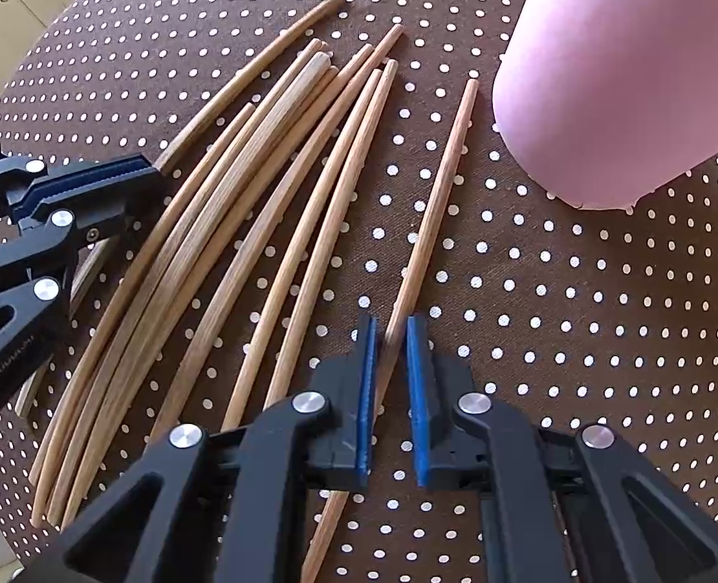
- What's the depth to point (402, 34)? Tell me briefly.
- Estimated at 12.5cm.
- camera-to-point (610, 204) minus camera-to-point (679, 125)? Tell me briefly.
- It's 4.9cm deeper.
- From this vantage point, how far off is point (671, 440)? Tell me briefly.
- It's 10.6cm away.
